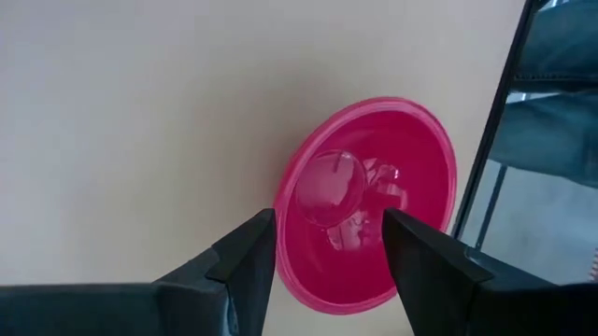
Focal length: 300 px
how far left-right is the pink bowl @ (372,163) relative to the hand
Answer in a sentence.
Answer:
Measured sideways from the fingers, the position of the pink bowl is 2.9 centimeters right.
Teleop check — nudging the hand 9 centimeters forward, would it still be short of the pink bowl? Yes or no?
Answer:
No.
